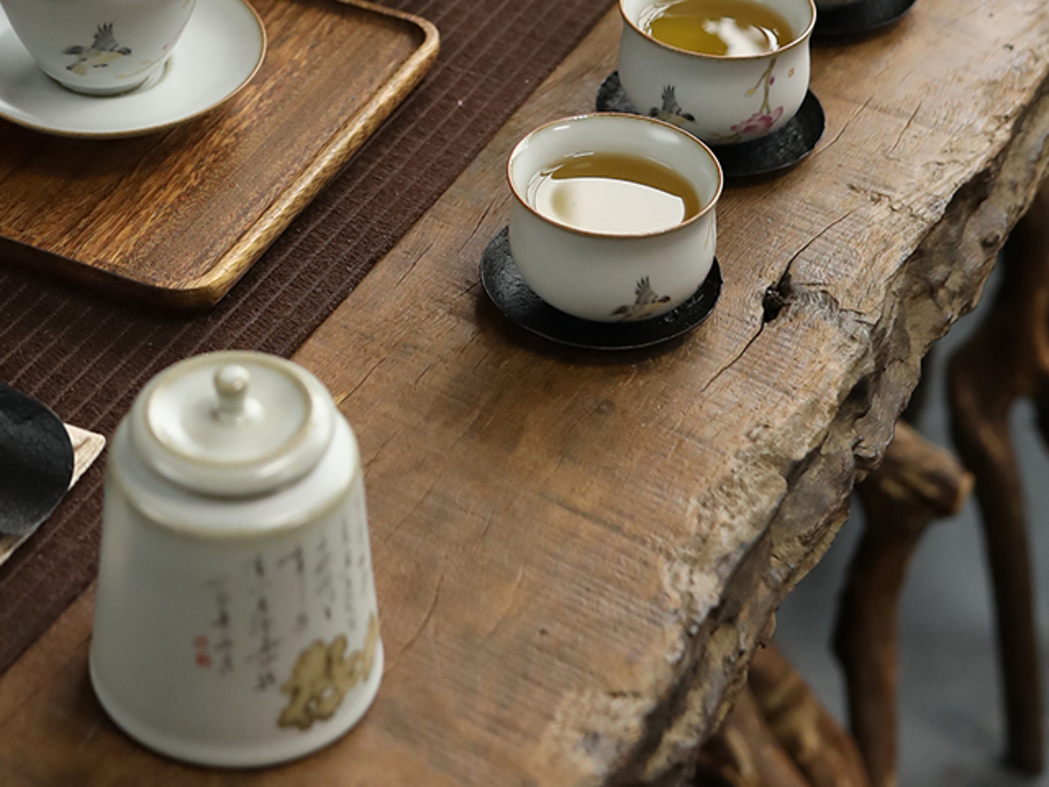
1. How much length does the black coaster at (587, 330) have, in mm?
About 73mm, I think.
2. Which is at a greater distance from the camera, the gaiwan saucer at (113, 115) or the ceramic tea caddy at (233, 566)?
The gaiwan saucer.
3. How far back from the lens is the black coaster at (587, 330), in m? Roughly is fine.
1.05m, roughly.
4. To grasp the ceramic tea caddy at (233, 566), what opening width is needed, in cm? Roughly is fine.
Looks like 8cm.
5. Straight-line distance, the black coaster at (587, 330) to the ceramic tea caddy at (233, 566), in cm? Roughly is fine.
Looks like 21cm.
